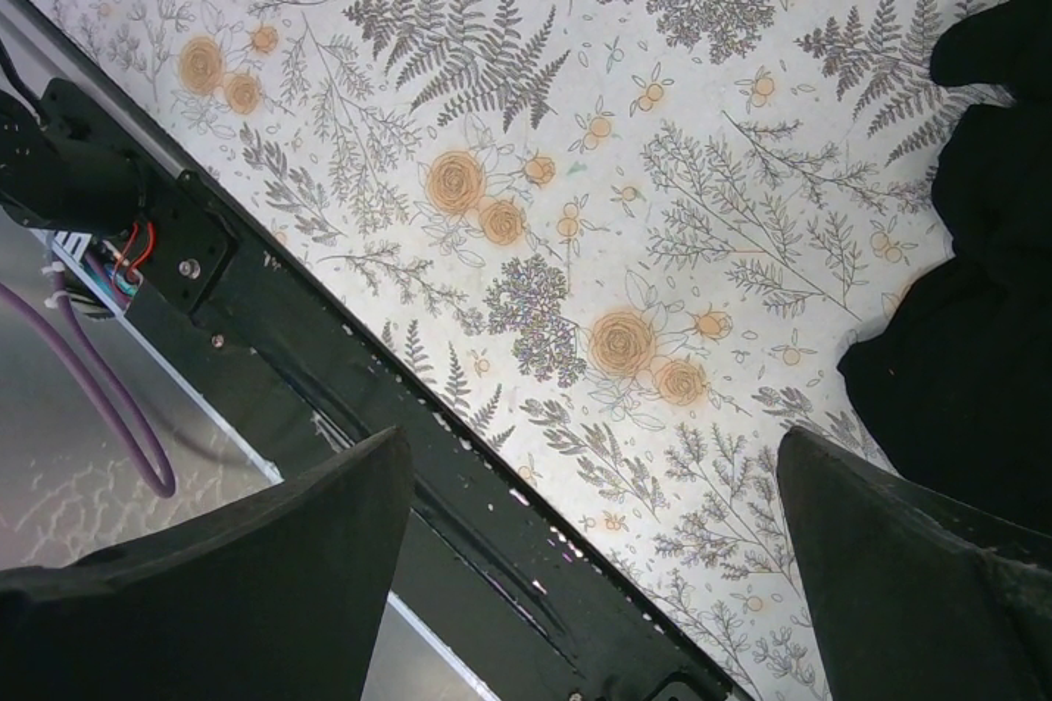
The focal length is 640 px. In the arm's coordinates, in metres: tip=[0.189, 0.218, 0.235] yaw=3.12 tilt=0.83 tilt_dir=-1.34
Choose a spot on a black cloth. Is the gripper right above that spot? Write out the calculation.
Black cloth: at (987, 382)
Spot straight below the gripper: (706, 361)
Offset right in the picture ≈ 0.135 m
Offset up in the picture ≈ -0.004 m
Picture right, in the arm's axes = (cos(yaw), sin(yaw)) = (cos(3.12), sin(3.12)) = (-1.000, 0.022)
Picture up, in the arm's axes = (-sin(yaw), cos(yaw)) = (-0.022, -1.000)
Move = offset right × picture right + offset up × picture up = 0.135 × (-1.000, 0.022) + (-0.004) × (-0.022, -1.000) = (-0.135, 0.007) m
Target = tip + move = (0.189, 0.218) + (-0.135, 0.007) = (0.054, 0.225) m
Length of the move = √((-0.135)² + 0.007²) = 0.135 m
Lined up (within 0.02 m)? 0.135 ≥ 0.02, so no
